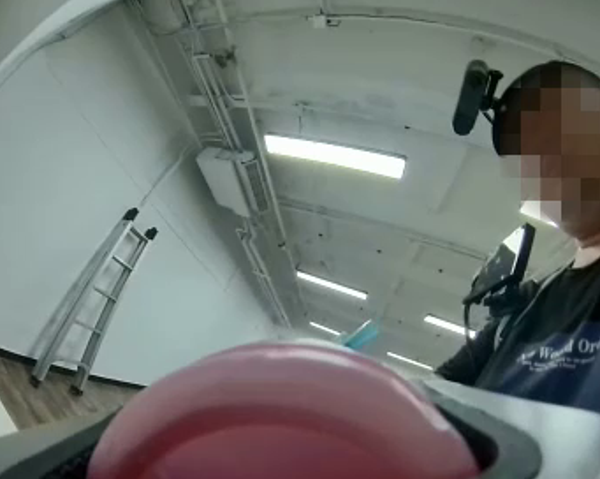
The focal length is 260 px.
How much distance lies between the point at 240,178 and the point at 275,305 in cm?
361.2

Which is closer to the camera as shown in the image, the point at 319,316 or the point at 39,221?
the point at 39,221

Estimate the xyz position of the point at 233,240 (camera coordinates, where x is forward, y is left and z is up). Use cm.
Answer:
(449.7, 115.0, -0.8)

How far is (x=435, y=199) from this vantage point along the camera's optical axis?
2.827 metres

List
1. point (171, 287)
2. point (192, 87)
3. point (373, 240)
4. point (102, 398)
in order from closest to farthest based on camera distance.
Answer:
point (102, 398)
point (192, 87)
point (171, 287)
point (373, 240)

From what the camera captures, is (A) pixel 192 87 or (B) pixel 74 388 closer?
(B) pixel 74 388

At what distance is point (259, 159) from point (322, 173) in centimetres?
77.6

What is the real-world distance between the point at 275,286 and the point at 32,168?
4.612 m

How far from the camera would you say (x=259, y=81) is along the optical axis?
235.6 cm

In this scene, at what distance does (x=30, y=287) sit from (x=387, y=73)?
136.73 inches

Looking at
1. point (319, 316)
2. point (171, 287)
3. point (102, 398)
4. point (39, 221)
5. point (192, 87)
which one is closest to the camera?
point (39, 221)

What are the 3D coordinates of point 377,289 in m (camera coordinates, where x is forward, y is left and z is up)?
(5.125, -1.528, -0.968)

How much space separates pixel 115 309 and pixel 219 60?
255.1 cm

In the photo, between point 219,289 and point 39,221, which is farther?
point 219,289

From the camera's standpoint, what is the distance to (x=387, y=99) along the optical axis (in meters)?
2.064

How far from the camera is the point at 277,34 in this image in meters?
1.912

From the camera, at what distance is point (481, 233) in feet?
9.508

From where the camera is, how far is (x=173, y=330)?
3508 millimetres

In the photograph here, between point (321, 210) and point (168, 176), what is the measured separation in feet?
6.720

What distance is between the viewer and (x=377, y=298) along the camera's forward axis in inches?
212.35

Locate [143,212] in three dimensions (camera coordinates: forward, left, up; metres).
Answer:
(2.668, 1.732, 0.330)

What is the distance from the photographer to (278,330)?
6.286 metres

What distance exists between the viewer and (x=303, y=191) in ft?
11.850
